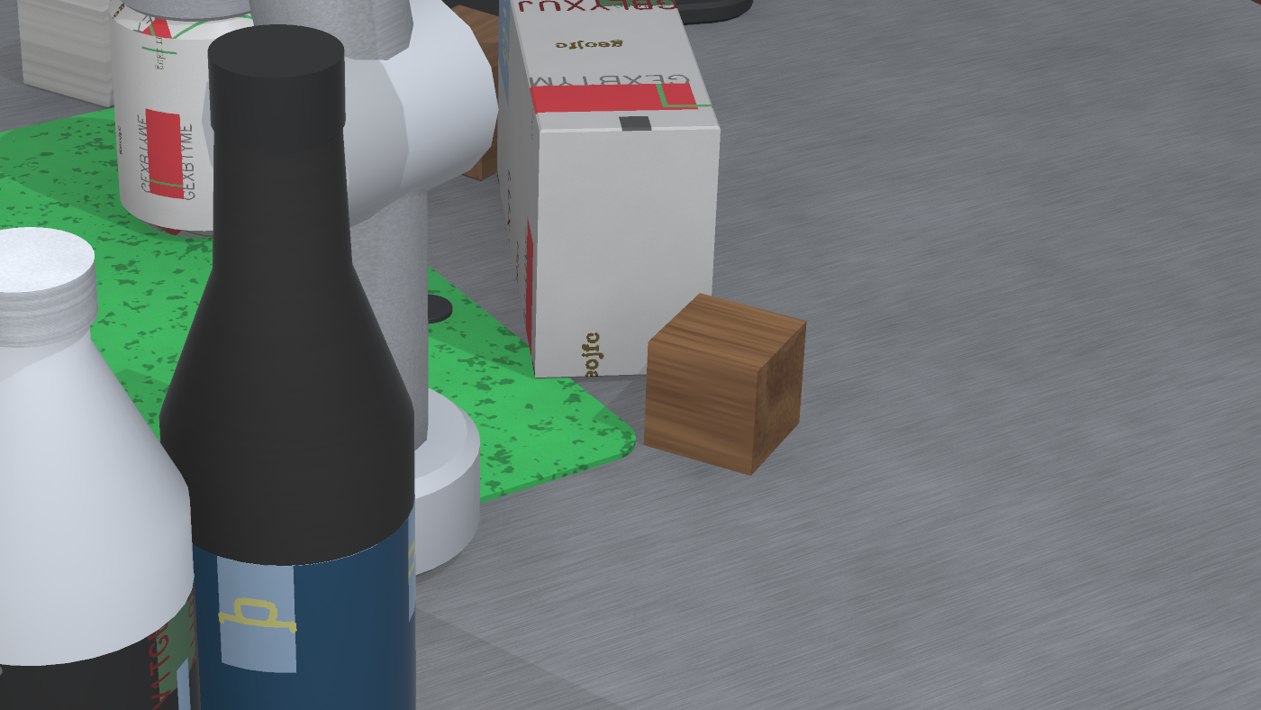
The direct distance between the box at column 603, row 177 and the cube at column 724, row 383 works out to eighty-one millimetres.
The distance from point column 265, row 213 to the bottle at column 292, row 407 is forty-six millimetres.
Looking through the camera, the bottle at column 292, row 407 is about six hundred thirty-six millimetres away.
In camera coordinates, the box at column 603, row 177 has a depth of nine hundred twenty-two millimetres.
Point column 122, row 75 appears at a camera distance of one thousand sixteen millimetres.
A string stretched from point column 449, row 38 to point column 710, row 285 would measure one hundred eighty millimetres.
